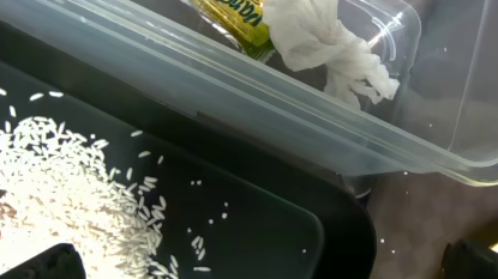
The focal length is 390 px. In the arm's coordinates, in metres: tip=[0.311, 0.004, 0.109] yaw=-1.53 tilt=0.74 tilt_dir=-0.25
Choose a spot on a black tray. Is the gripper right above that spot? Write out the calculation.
Black tray: pixel (294, 214)
Spot straight below the gripper: (202, 242)
Offset right in the picture ≈ 0.052 m
Offset up in the picture ≈ 0.015 m
Picture right, in the arm's axes = (cos(yaw), sin(yaw)) = (cos(-1.53), sin(-1.53)) = (0.041, -0.999)
Picture up, in the arm's axes = (-sin(yaw), cos(yaw)) = (0.999, 0.041)
Move = offset right × picture right + offset up × picture up = 0.052 × (0.041, -0.999) + 0.015 × (0.999, 0.041) = (0.017, -0.051) m
Target = tip + move = (0.311, 0.004) + (0.017, -0.051) = (0.328, -0.047) m
Length of the move = √(0.017² + (-0.051)²) = 0.054 m
Lined up (within 0.02 m)? 0.054 ≥ 0.02, so no
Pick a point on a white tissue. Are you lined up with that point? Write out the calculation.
White tissue: pixel (312, 40)
Spot straight below the gripper: (202, 242)
Offset right in the picture ≈ 0.044 m
Offset up in the picture ≈ 0.098 m
Picture right, in the arm's axes = (cos(yaw), sin(yaw)) = (cos(-1.53), sin(-1.53)) = (0.041, -0.999)
Picture up, in the arm's axes = (-sin(yaw), cos(yaw)) = (0.999, 0.041)
Move = offset right × picture right + offset up × picture up = 0.044 × (0.041, -0.999) + 0.098 × (0.999, 0.041) = (0.100, -0.040) m
Target = tip + move = (0.311, 0.004) + (0.100, -0.040) = (0.411, -0.036) m
Length of the move = √(0.100² + (-0.040)²) = 0.108 m
Lined up (within 0.02 m)? 0.108 ≥ 0.02, so no
